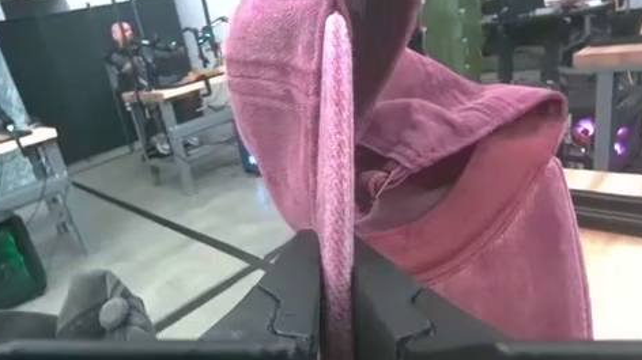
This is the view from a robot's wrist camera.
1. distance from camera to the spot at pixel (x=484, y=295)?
18 cm
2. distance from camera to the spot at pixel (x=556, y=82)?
422 cm
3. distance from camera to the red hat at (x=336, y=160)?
9 cm
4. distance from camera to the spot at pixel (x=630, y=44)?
159 cm
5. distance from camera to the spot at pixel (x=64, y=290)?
245 cm
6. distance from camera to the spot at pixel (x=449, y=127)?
18 cm
